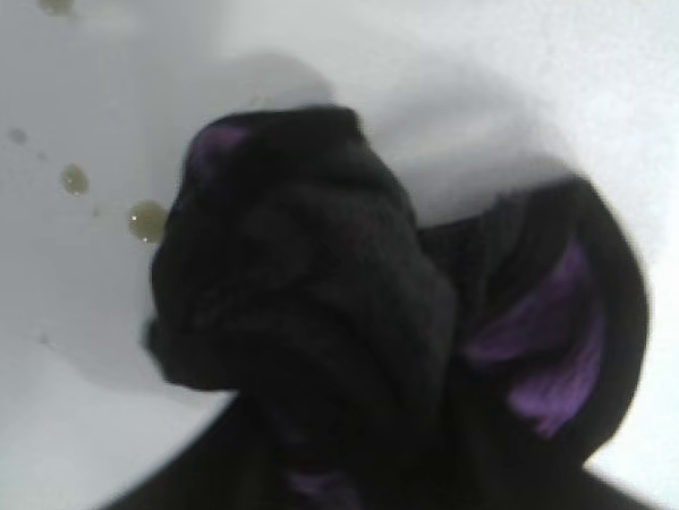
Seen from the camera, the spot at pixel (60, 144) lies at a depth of 13 cm.
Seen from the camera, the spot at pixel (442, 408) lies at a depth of 9 cm.
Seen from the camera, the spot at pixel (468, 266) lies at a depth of 11 cm.
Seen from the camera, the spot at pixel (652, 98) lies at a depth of 11 cm.
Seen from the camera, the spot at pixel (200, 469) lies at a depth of 8 cm.
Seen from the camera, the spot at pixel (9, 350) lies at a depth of 15 cm.
